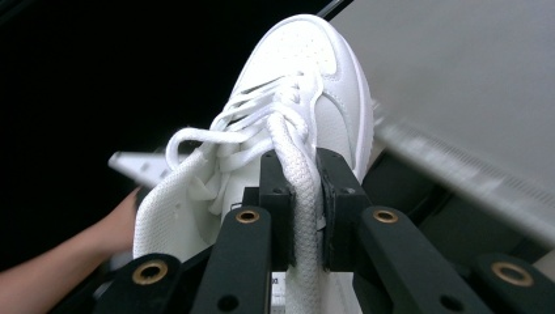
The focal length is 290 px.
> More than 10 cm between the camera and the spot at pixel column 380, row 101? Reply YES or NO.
YES.
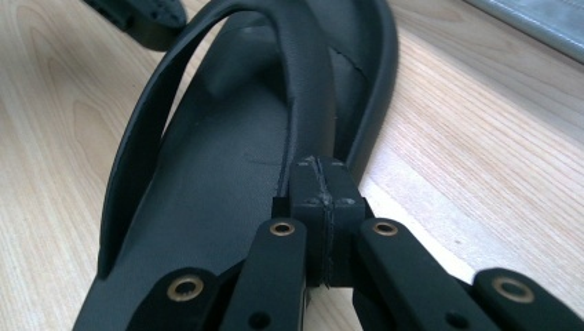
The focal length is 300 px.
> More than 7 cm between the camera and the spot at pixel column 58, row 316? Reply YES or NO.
YES.
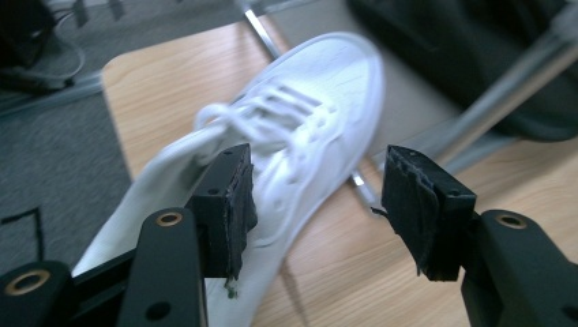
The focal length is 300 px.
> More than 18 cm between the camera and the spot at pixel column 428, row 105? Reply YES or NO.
YES.
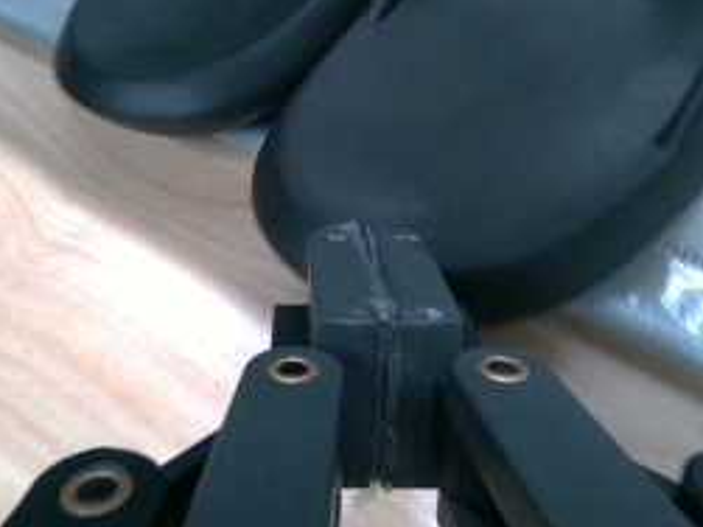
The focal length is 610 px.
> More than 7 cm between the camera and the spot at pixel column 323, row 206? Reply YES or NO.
YES.
